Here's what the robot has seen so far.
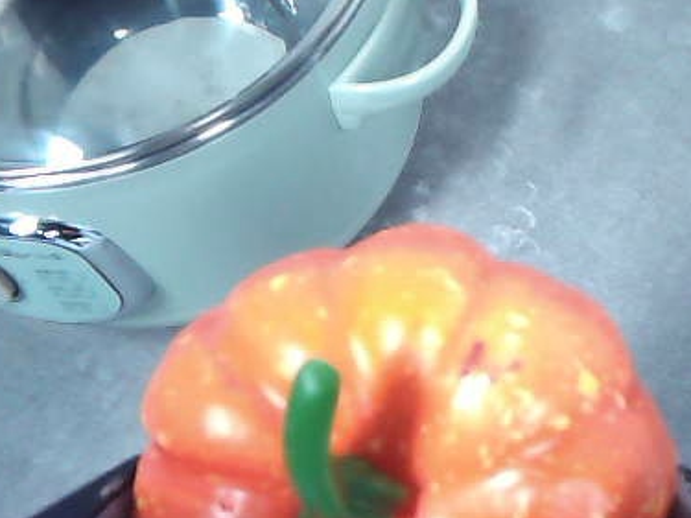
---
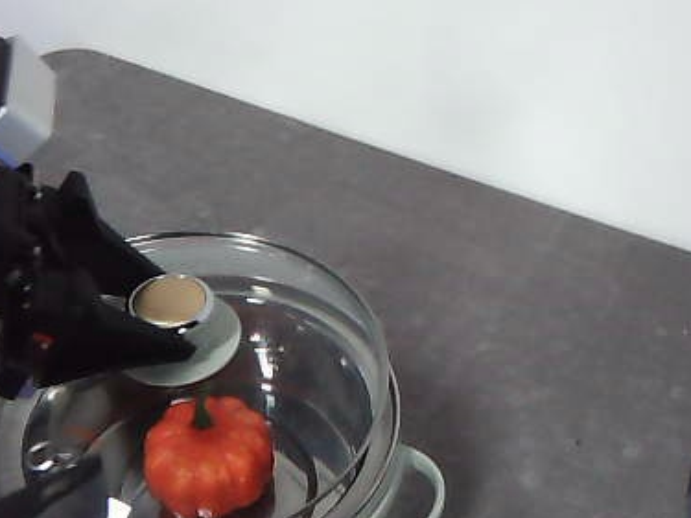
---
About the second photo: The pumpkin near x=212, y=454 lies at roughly 51.5 cm from the camera.
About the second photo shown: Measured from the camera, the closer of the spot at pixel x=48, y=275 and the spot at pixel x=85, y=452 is the spot at pixel x=48, y=275.
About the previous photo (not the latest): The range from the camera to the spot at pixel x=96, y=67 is 46.5 cm.
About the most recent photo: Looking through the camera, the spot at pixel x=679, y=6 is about 69.8 cm away.
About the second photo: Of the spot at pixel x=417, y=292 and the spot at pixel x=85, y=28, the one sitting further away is the spot at pixel x=85, y=28.
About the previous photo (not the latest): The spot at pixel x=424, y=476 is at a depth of 10.5 cm.
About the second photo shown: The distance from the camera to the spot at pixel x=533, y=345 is 72.8 cm.
